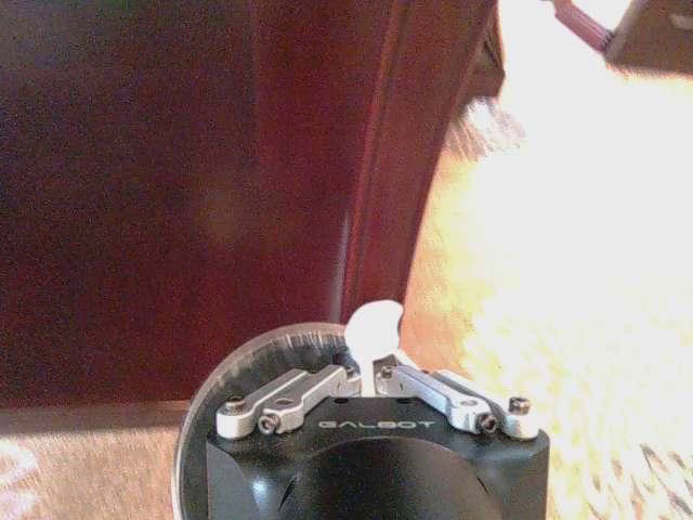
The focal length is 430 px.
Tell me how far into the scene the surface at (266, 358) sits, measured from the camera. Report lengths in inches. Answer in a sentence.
It's 14.8 inches away.

